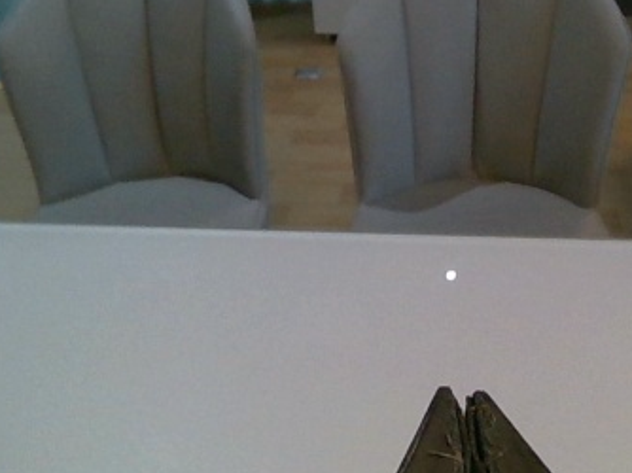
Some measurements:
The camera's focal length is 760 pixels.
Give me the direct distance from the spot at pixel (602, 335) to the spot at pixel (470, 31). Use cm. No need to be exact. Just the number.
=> 66
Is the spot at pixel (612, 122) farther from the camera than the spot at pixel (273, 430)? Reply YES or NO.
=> YES
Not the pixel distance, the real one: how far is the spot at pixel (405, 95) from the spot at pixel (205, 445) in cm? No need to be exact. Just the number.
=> 77
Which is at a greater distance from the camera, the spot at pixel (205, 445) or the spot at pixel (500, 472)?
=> spot at pixel (205, 445)
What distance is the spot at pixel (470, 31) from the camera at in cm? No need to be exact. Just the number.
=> 116
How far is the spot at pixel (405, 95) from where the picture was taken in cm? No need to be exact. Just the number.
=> 120
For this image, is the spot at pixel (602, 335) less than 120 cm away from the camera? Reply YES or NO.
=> YES
